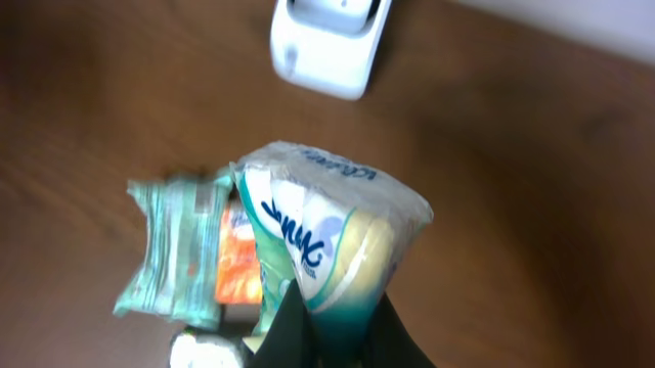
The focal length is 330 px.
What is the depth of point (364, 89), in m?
0.32
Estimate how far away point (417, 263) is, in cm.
28.5
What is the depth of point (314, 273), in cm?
7.3
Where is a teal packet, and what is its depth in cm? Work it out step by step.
Location: (169, 290)
Opposite edges: (166, 317), (179, 177)
Span in pixels = √((179 - 166)² + (317 - 177)²) = 141 px
Actual span ≈ 11.1 cm
Distance = focal length · actual span / span in pixels = 330 · 11.1 / 141 = 26.0 cm
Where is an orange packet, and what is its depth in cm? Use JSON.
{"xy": [237, 275], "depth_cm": 25.8}
